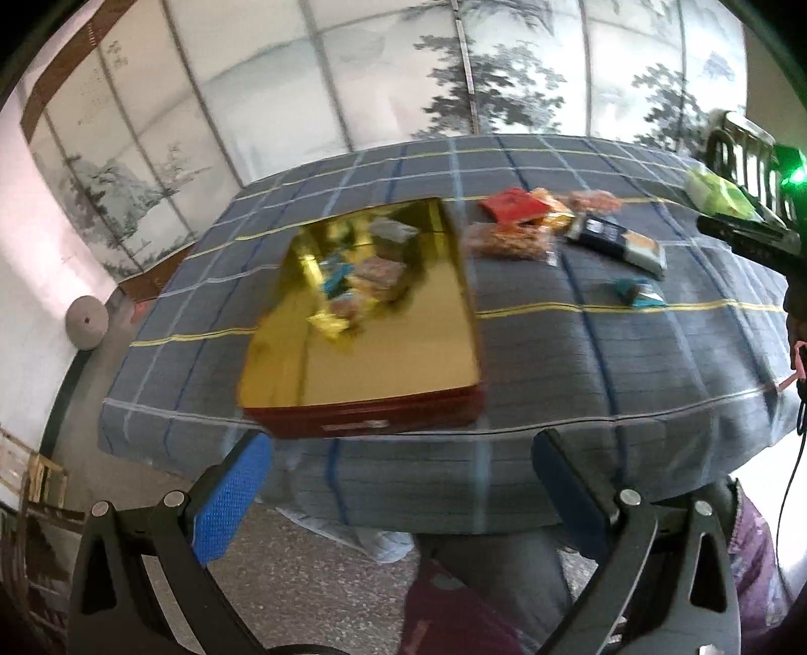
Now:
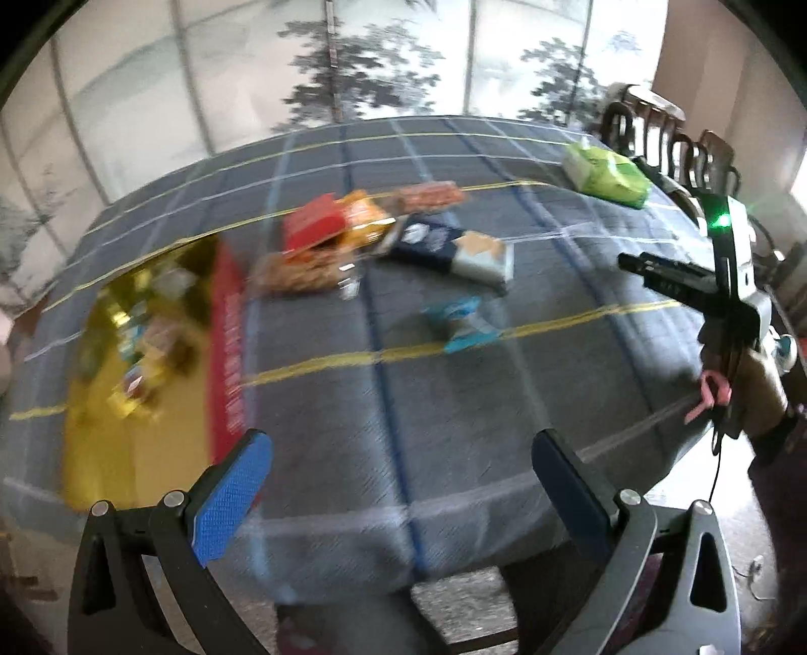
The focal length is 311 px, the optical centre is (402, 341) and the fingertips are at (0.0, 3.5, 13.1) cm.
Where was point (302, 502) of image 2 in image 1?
[533, 411]
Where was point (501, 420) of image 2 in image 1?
[670, 365]
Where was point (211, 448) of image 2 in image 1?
[475, 354]
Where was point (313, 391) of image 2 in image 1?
[539, 326]
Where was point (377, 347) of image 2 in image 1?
[581, 302]
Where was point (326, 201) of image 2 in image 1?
[518, 192]
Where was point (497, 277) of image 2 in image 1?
[657, 266]
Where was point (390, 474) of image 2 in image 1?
[603, 392]
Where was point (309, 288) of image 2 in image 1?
[520, 253]
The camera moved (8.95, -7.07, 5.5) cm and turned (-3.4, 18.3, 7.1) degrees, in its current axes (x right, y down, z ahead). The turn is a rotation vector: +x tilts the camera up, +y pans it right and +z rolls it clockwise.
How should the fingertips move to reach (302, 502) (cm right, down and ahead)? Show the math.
Match in image 1: (533, 411)
Lens distortion: too large to triangulate
Depth ≈ 16.7 cm
Right of the camera ≈ -6.2 cm
Down from the camera ≈ 10.0 cm
Offset = (right, down, depth) − fingertips = (-6.2, 10.0, 16.7) − (0.0, 3.5, 13.1) = (-6.2, 6.5, 3.6) cm
Between the fingers? no
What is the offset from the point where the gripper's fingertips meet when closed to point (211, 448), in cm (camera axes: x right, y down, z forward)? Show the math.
Match in image 1: (475, 354)
Lens distortion: too large to triangulate
Depth ≈ 13.7 cm
Right of the camera ≈ -10.3 cm
Down from the camera ≈ 5.7 cm
Offset = (right, down, depth) − fingertips = (-10.3, 5.7, 13.7) − (0.0, 3.5, 13.1) = (-10.3, 2.2, 0.6) cm
Between the fingers? no
